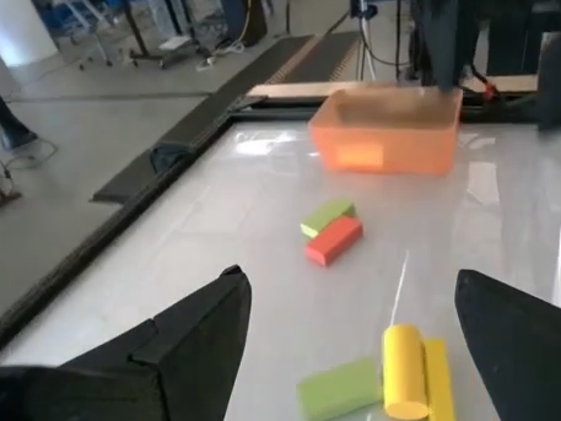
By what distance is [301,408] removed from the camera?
0.964 feet

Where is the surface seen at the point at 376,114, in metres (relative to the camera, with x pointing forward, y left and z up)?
(0.580, -0.143, 0.142)

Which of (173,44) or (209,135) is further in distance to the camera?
(173,44)

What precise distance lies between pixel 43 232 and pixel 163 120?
1.203m

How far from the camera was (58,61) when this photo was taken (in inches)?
197.71

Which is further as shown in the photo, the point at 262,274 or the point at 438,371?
the point at 262,274

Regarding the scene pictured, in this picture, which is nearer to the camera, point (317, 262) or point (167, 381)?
point (167, 381)

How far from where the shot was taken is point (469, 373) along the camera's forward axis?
28.0 centimetres

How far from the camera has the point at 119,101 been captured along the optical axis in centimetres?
358.2

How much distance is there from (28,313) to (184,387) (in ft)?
1.485

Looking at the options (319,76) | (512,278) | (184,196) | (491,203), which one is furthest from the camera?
(319,76)

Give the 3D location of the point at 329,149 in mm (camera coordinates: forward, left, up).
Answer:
(520, -66, 80)

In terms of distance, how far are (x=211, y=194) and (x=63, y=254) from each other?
1714 mm

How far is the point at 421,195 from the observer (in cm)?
45.5

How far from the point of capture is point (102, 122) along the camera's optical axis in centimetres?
329.7

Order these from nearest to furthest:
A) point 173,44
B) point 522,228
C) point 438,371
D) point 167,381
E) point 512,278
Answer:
point 167,381
point 438,371
point 512,278
point 522,228
point 173,44

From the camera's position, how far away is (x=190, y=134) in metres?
2.719

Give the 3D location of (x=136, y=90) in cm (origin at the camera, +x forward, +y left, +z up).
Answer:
(372.5, 128.1, 108.4)

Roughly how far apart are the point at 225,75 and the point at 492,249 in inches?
135.63

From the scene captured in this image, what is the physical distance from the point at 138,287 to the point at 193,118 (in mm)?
2622

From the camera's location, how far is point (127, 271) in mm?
471

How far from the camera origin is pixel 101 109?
11.515ft

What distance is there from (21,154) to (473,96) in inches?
132.66
